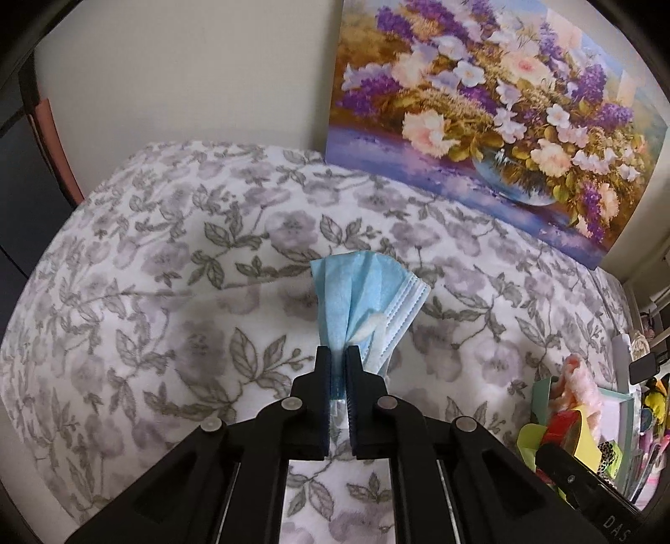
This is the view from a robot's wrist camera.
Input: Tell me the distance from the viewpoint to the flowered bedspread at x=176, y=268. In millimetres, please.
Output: around 271 mm
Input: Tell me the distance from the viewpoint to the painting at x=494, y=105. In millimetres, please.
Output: around 237 mm
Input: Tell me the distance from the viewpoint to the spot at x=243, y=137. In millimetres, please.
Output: around 432 mm
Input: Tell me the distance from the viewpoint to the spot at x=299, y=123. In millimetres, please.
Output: around 396 mm
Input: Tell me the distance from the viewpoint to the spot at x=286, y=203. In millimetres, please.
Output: around 338 mm
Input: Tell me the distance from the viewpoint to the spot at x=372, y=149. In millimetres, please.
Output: around 357 mm
